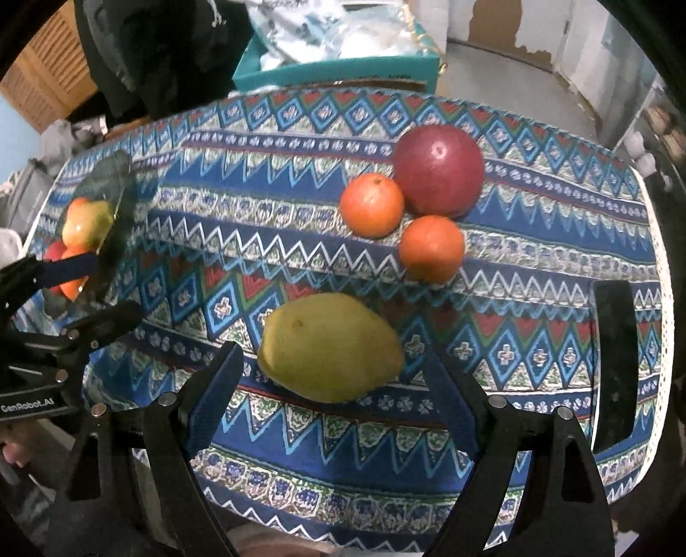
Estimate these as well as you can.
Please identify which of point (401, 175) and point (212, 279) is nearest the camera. Between point (401, 175) and point (212, 279), the one more in the foreground is point (401, 175).
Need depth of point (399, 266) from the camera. Looking through the camera, point (399, 266) is about 7.6 inches away.
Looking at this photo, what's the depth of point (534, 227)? Judging by eye, point (534, 227) is 7.2 inches from the camera.
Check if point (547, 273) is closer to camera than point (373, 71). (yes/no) Yes
